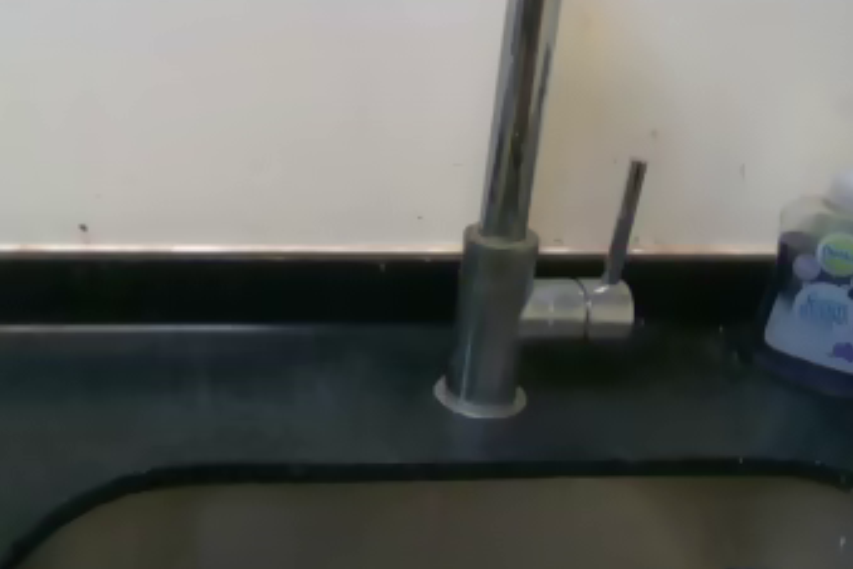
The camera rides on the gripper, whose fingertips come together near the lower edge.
How far are you from the soap bottle at (851,308)? Measure from the fingertips.
[1] 29.9 cm [2] 44.8 cm
[2] 44.8 cm
